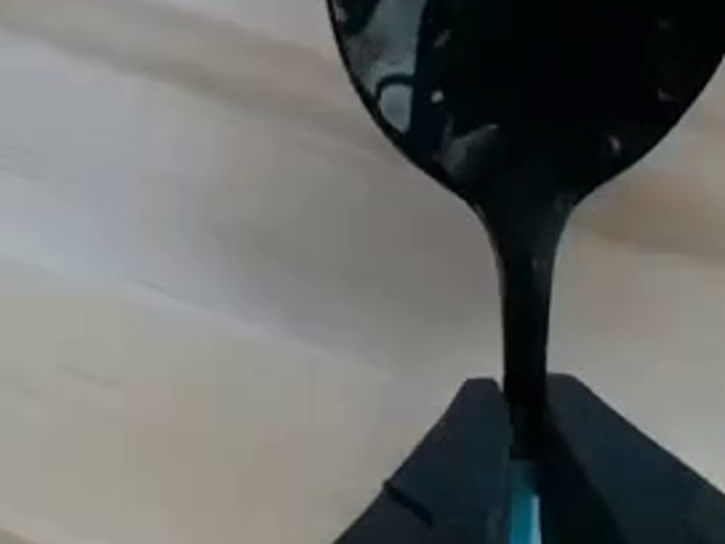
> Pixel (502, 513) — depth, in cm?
Maybe 7.1 cm.
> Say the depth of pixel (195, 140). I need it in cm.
Its depth is about 13.0 cm.
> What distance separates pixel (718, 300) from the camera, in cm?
Pixel (718, 300) sits about 12.1 cm away.
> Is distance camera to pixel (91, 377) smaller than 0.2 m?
Yep.
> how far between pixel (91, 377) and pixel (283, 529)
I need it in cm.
4.1 cm or so.
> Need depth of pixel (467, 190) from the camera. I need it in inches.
Roughly 3.9 in from the viewpoint.
